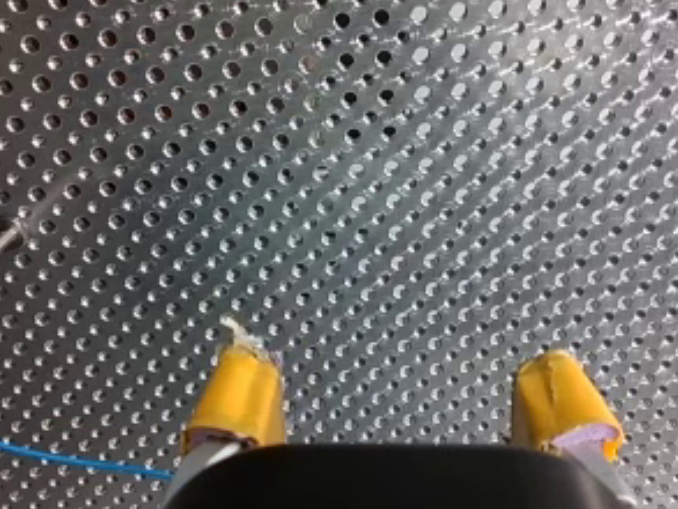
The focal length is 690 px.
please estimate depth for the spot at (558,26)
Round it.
36 centimeters

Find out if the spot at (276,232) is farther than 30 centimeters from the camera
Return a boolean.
true

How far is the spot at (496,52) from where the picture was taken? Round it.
36 centimeters

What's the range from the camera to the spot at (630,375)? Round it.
45 centimeters

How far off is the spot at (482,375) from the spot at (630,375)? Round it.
10 centimeters

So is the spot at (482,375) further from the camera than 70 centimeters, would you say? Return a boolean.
false

